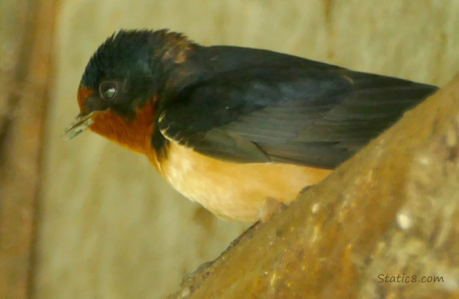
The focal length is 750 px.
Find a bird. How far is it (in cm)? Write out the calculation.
Location: (232, 117)
Endpoints: (78, 100), (434, 92)
Apparent size = √((434 - 78)² + (100 - 92)²) = 356 px
Real size ≈ 10.3 cm
Distance from the camera = focal length × real size / apparent size = 750 × 10.3 / 356 = 21.7 cm
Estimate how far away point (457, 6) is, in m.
0.27
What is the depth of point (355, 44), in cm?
29.5
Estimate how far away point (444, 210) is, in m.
0.14
